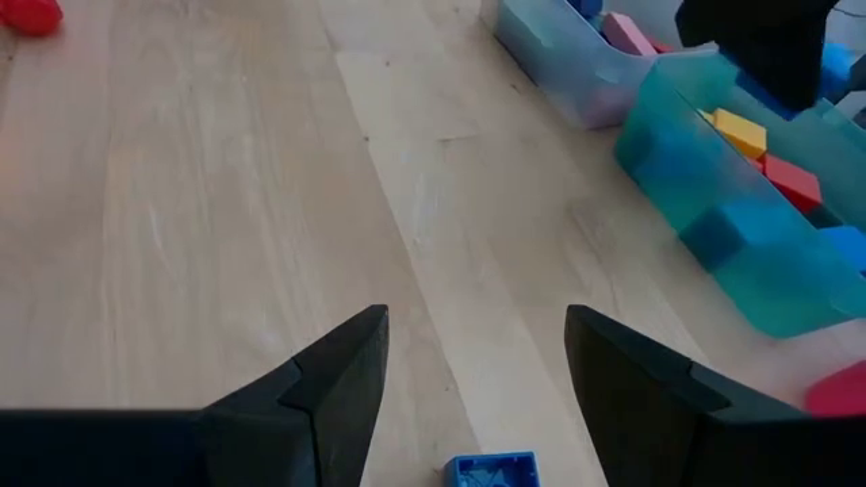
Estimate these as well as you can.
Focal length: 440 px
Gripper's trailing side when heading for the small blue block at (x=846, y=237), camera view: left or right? Left.
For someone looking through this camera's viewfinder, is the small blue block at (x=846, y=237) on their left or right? Right.
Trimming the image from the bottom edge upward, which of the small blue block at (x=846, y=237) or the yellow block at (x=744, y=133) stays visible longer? The yellow block.
